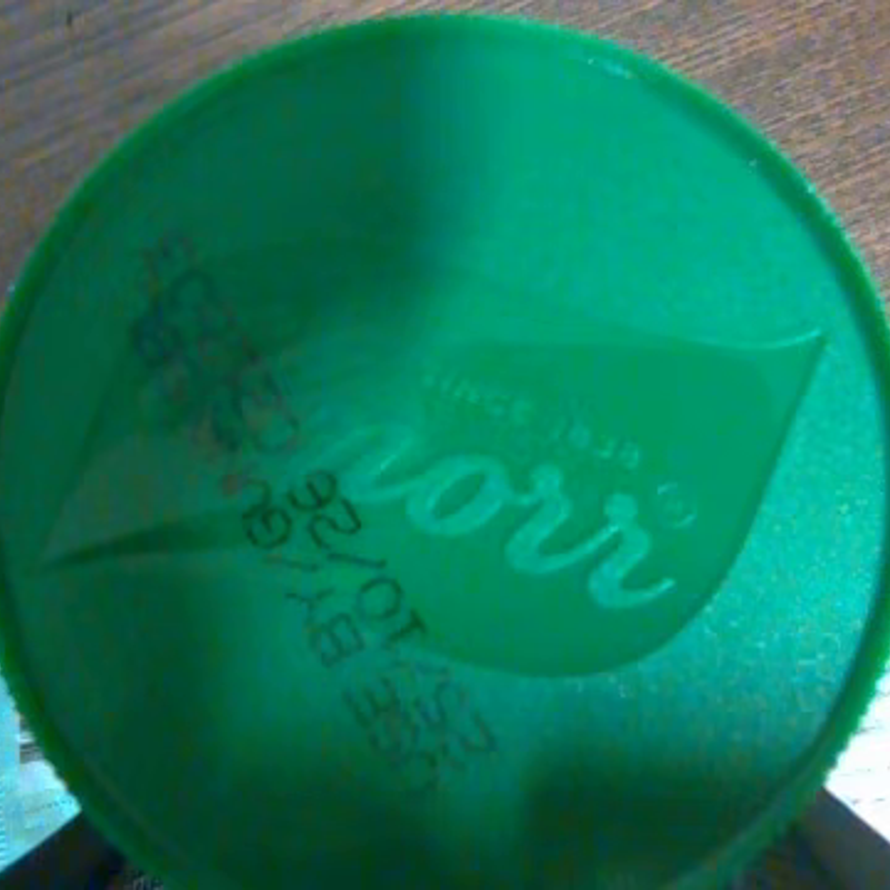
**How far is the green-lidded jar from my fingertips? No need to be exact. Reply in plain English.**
The distance separating the green-lidded jar from the fingertips is 2 inches.

